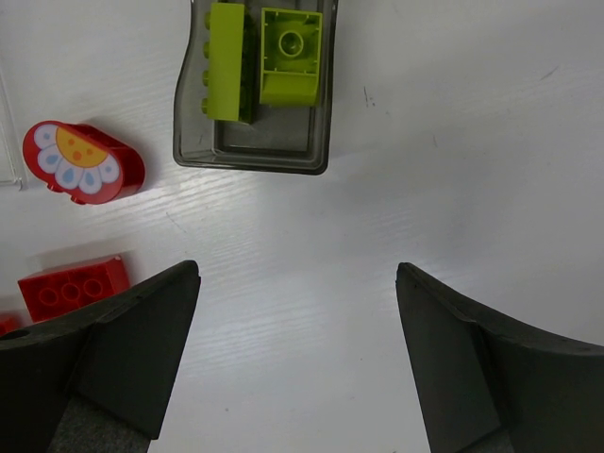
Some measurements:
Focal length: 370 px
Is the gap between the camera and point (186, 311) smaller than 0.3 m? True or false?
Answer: True
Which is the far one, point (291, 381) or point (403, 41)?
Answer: Point (291, 381)
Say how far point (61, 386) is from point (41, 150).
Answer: Approximately 0.204 m
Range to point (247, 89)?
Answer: Approximately 0.223 m
